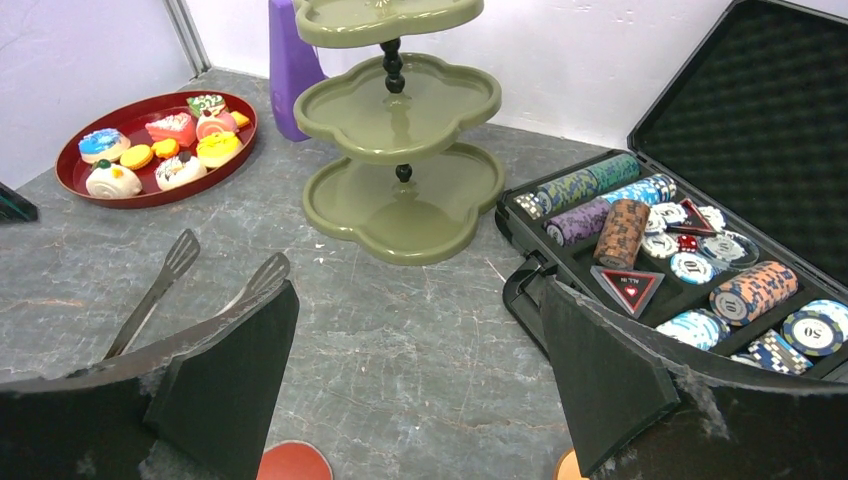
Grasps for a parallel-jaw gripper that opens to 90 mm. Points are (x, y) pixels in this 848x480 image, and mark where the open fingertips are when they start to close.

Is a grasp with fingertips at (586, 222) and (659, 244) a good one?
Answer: Yes

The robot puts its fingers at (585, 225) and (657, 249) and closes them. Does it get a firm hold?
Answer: Yes

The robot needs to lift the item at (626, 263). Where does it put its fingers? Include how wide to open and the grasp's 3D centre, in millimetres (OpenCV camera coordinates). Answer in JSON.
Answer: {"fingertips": [[590, 231], [649, 249]], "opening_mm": 60, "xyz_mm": [208, -1, 453]}

